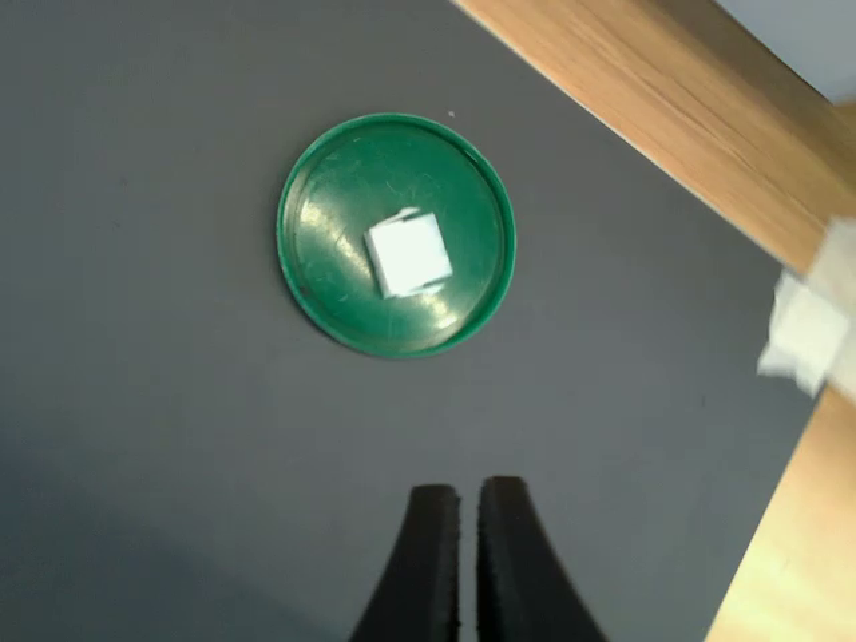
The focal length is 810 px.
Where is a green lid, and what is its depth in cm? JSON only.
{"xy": [381, 163], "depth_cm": 29.5}
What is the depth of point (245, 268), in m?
0.282
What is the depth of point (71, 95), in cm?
27.1
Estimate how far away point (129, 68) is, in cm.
27.6
